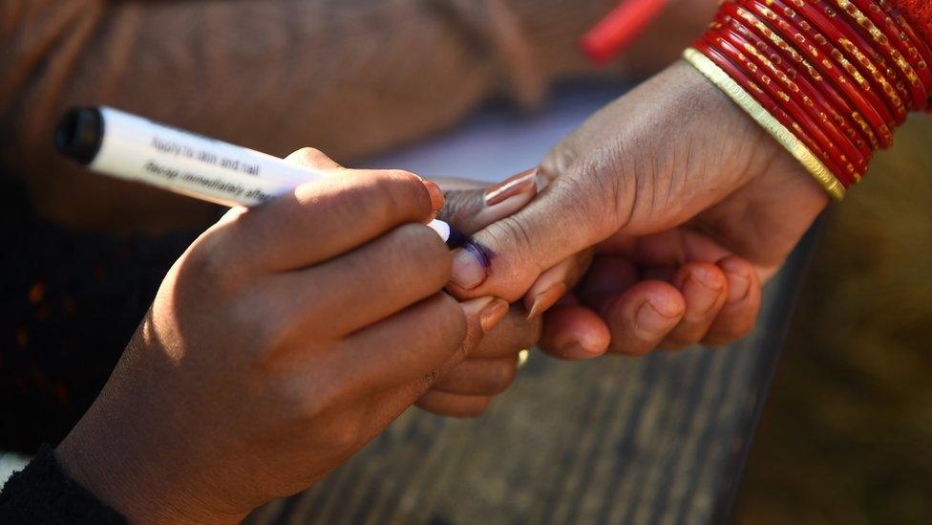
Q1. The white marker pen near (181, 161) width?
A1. 1.7 centimetres.

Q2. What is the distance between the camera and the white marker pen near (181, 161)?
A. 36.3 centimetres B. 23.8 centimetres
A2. A

